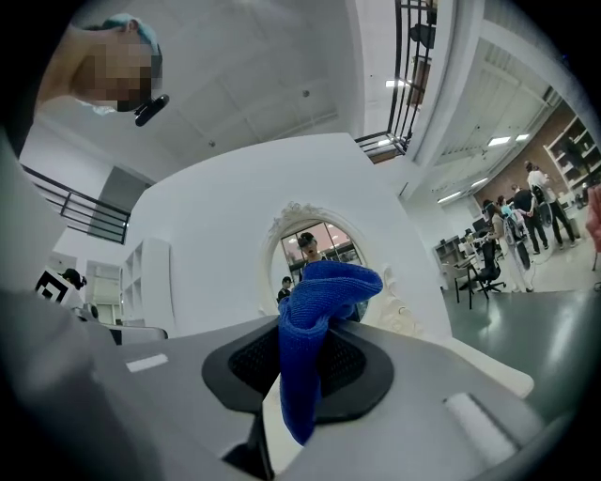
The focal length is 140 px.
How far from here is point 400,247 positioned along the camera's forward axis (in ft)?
1.80

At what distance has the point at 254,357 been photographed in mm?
63

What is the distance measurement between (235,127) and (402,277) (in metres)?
4.92

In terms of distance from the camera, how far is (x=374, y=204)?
0.63m

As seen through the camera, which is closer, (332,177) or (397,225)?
(397,225)

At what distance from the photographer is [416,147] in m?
1.86

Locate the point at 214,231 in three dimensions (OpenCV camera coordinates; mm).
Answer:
(-588, -78, 890)

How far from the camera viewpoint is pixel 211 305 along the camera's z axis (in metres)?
0.76

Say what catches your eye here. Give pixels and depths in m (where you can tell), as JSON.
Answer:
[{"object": "mirror", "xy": [315, 239]}, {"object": "blue cloth", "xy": [315, 319], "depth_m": 0.084}]

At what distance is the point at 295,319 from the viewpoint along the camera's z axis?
8.4 centimetres

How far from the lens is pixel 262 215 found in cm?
79.3

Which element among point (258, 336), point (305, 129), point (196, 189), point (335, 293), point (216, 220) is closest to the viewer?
point (258, 336)

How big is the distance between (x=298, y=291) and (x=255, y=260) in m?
0.68

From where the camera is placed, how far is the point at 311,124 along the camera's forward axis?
3.70 metres

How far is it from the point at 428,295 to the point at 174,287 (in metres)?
1.66

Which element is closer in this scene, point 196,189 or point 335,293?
point 335,293

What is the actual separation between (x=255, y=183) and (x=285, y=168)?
0.22 m

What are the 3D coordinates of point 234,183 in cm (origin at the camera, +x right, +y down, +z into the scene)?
(-48.8, -43.9, 95.4)
